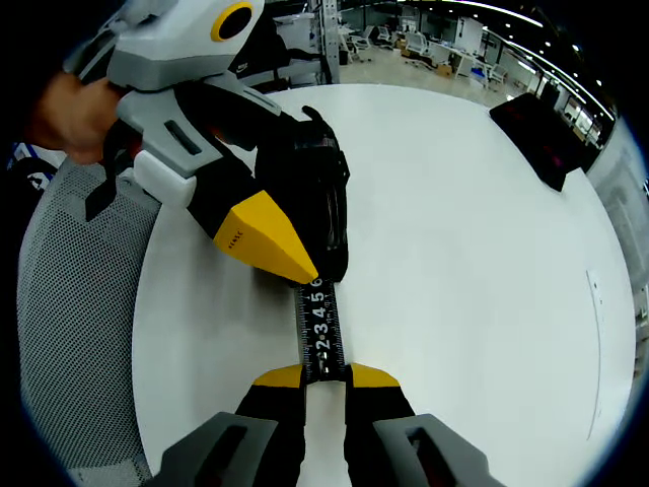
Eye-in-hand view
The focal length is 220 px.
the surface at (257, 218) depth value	9 centimeters
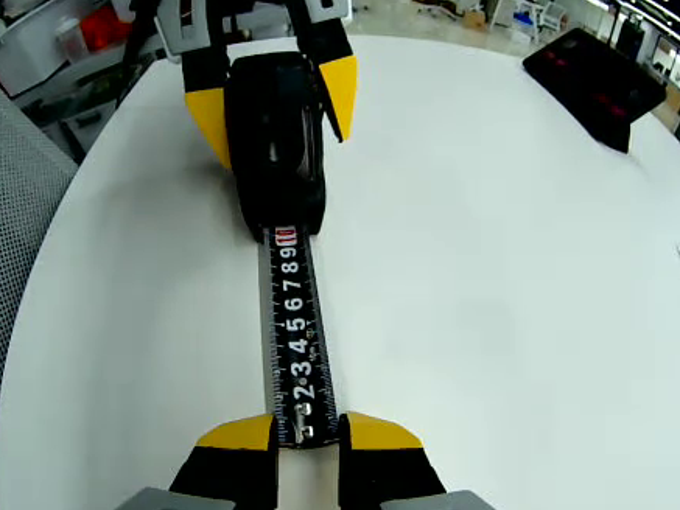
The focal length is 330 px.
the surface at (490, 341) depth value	15 centimeters
